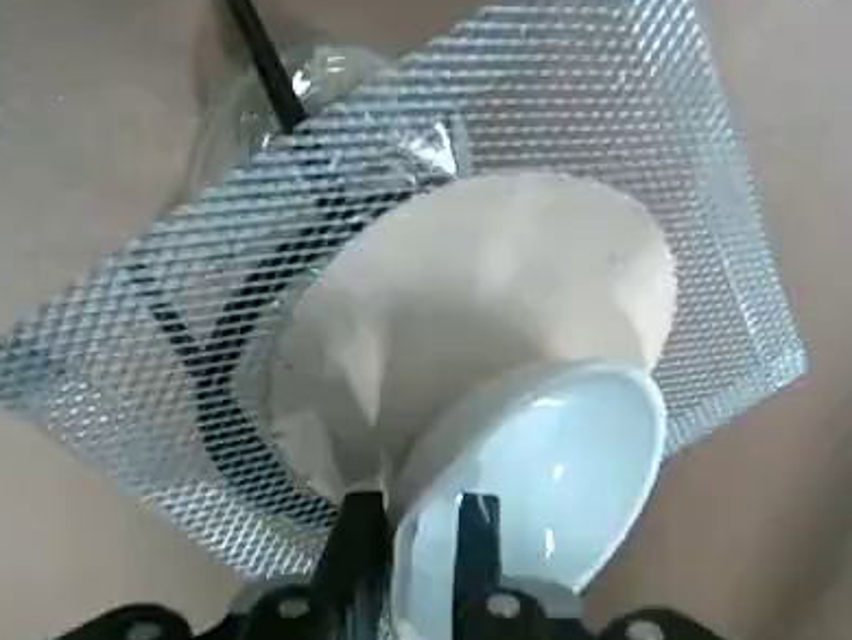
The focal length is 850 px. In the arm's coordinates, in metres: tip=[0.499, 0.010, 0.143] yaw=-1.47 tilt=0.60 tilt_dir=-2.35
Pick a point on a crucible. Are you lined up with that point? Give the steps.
Crucible: pixel (555, 466)
Spot straight below the gripper: (426, 538)
Error right in the image ≈ 0.027 m
Error up in the image ≈ 0.006 m
Image right, in the arm's axes = (cos(yaw), sin(yaw)) = (cos(-1.47), sin(-1.47)) = (0.101, -0.995)
Image up, in the arm's axes = (-sin(yaw), cos(yaw)) = (0.995, 0.101)
Move = error right × image right + error up × image up = 0.027 × (0.101, -0.995) + 0.006 × (0.995, 0.101) = (0.009, -0.026) m
Target = tip + move = (0.499, 0.010) + (0.009, -0.026) = (0.508, -0.016) m
Length of the move = √(0.009² + (-0.026)²) = 0.028 m
Lined up (within 0.02 m)? 0.028 ≥ 0.02, so no
